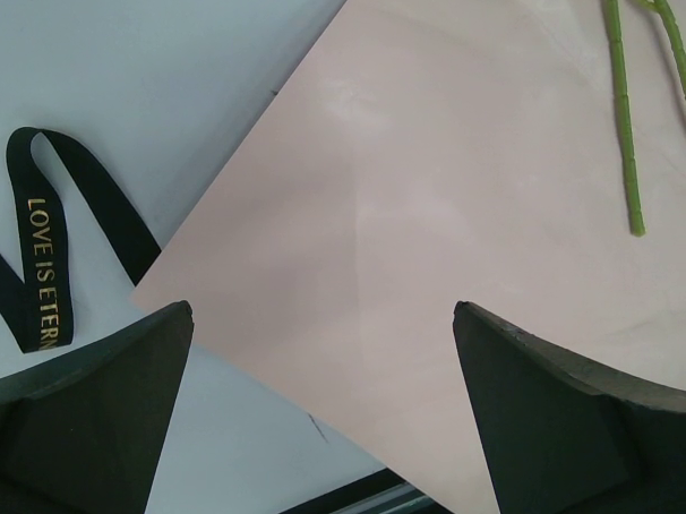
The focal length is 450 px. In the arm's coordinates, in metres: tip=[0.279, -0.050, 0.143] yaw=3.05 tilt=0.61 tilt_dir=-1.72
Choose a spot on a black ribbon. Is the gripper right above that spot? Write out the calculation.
Black ribbon: at (35, 305)
Spot straight below the gripper: (318, 231)
Gap right in the picture ≈ -0.169 m
Gap up in the picture ≈ -0.040 m
Picture right, in the arm's axes = (cos(yaw), sin(yaw)) = (cos(3.05), sin(3.05)) = (-0.996, 0.091)
Picture up, in the arm's axes = (-sin(yaw), cos(yaw)) = (-0.091, -0.996)
Move = gap right × picture right + gap up × picture up = -0.169 × (-0.996, 0.091) + (-0.040) × (-0.091, -0.996) = (0.172, 0.024) m
New position = tip + move = (0.279, -0.050) + (0.172, 0.024) = (0.451, -0.026) m
Length of the move = √(0.172² + 0.024²) = 0.174 m
Lined up (within 0.02 m)? 0.174 ≥ 0.02, so no
